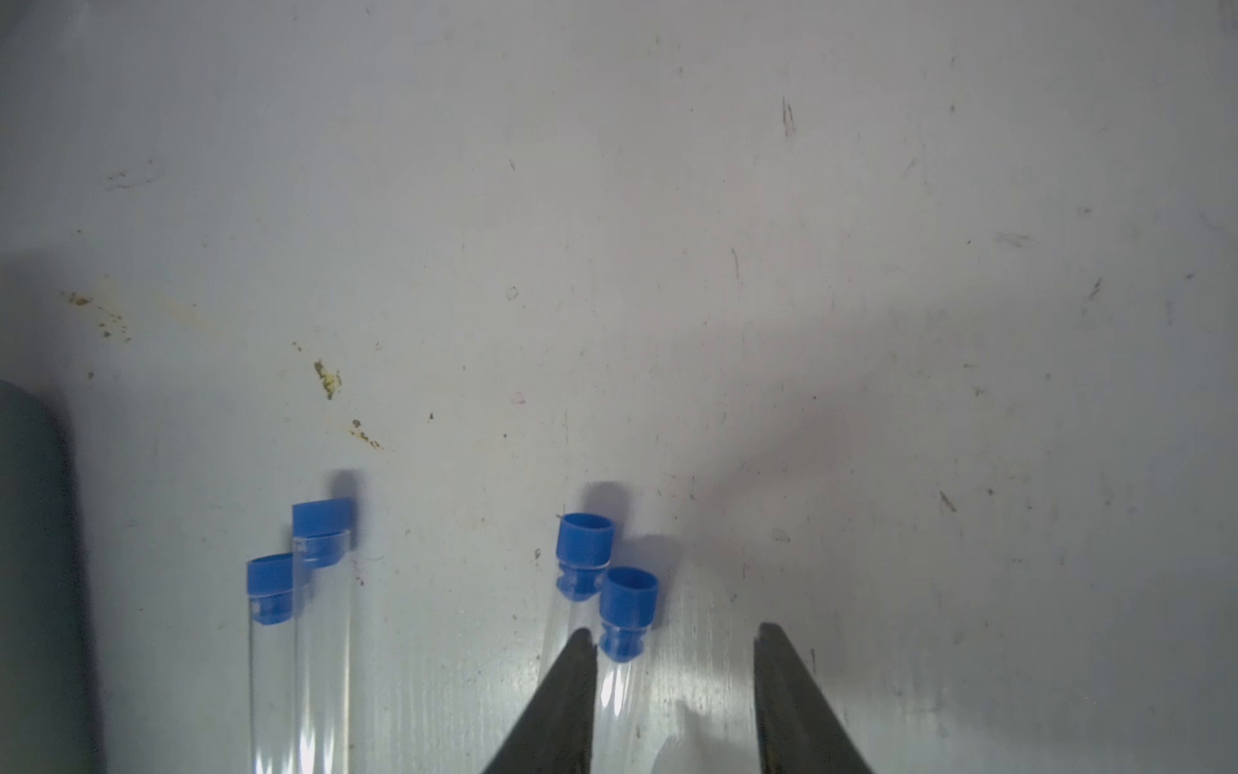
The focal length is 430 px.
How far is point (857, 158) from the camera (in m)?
0.113
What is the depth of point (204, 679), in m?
0.164
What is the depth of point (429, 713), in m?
0.138
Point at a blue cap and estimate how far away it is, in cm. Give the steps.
Location: (587, 533)
Endpoints: (558, 538), (612, 544)
Size in the image = √((612 - 558)² + (544 - 538)²) = 54 px
Physical size ≈ 1.5 cm
Distance from the camera = focal length · physical size / size in the image = 430 · 1.5 / 54 = 11.9 cm
